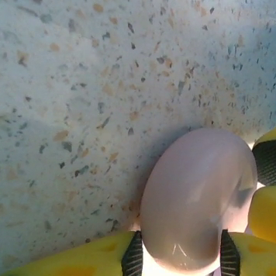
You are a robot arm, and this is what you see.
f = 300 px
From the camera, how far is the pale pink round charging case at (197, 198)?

around 8.3 centimeters

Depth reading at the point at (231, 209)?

around 9.5 centimeters

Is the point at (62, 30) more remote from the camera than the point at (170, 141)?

no

